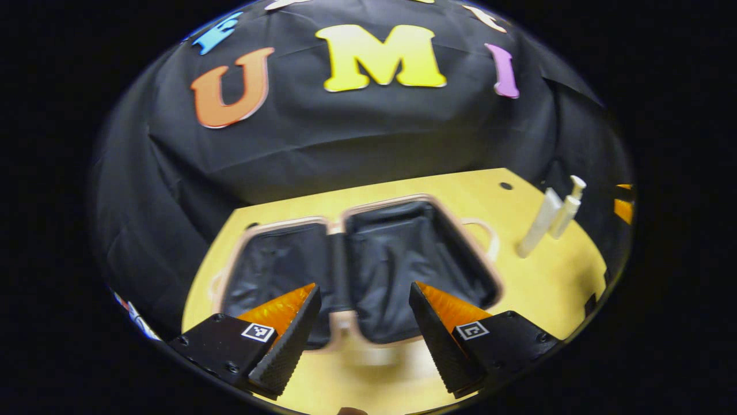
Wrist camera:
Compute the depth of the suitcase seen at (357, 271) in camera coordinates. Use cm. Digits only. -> 29.9
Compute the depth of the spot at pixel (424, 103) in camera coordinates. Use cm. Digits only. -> 41.8
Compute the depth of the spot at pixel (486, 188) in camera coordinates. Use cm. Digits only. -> 51.3
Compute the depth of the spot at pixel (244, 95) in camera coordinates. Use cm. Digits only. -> 33.5
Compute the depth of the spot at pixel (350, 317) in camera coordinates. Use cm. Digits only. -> 20.3
